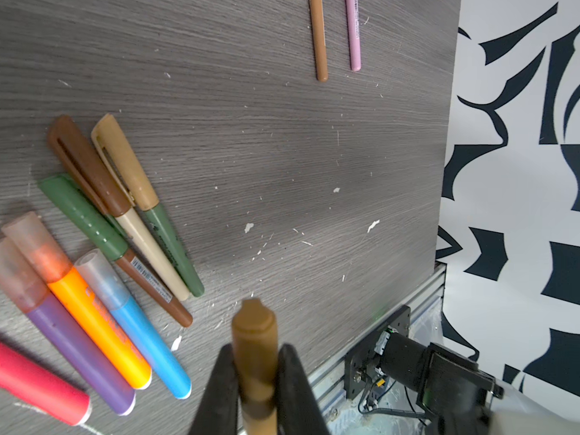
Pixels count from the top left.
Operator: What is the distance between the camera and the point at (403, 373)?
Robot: about 45.5 cm
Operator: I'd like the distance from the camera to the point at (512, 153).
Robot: about 60.0 cm
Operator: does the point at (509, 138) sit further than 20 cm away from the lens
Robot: yes
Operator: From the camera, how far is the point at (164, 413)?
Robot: about 22.2 cm
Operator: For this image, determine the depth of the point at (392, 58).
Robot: about 39.9 cm
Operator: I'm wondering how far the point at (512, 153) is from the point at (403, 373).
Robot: about 44.4 cm
